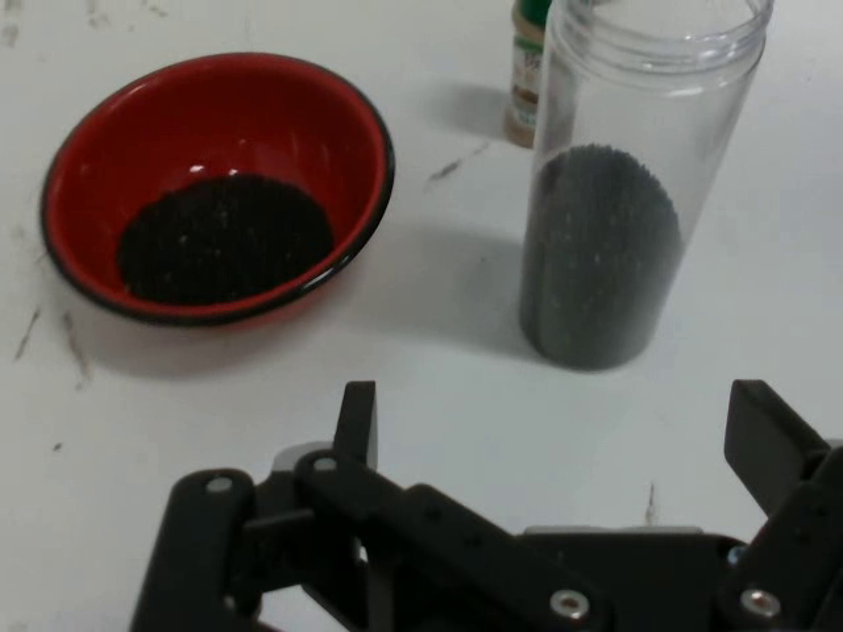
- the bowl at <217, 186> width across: 154 mm
